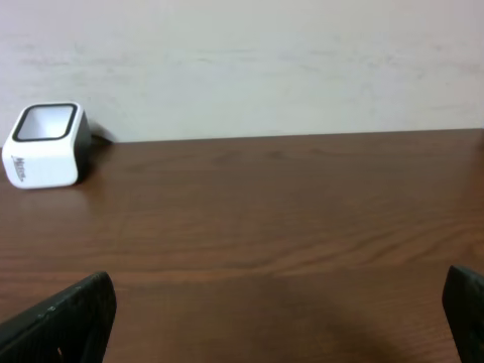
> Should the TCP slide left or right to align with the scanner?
Left
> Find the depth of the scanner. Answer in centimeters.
41.5 centimeters
